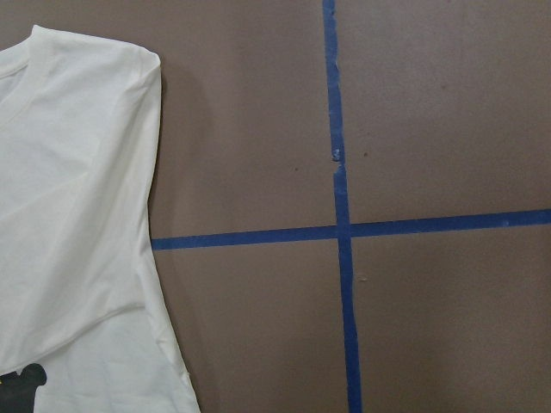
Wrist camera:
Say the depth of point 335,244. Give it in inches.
11.9 in
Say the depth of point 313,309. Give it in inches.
11.9 in
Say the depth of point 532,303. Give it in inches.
10.5 in
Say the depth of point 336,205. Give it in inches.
12.0 in
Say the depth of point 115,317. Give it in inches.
13.4 in
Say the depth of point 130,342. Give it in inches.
13.2 in
